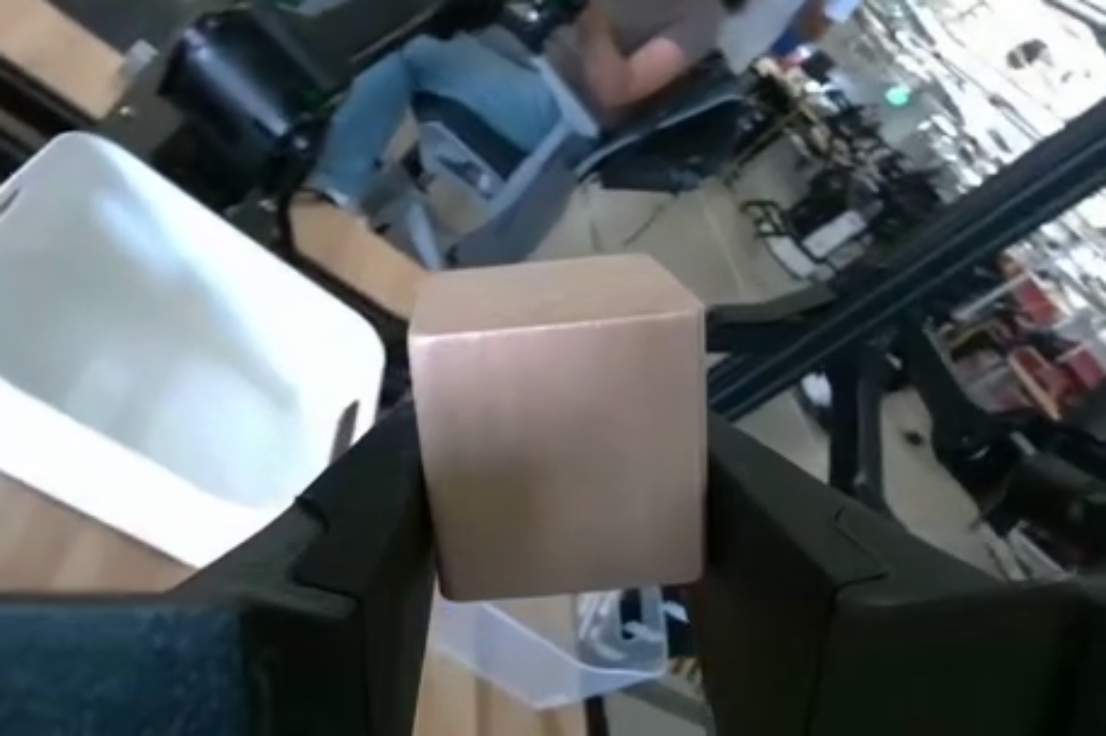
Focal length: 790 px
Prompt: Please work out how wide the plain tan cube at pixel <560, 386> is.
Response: About 3.1 cm.

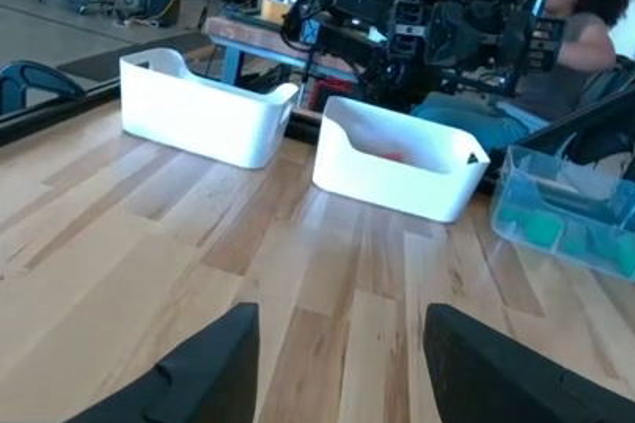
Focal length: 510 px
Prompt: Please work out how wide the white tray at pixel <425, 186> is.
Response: About 17.9 cm.

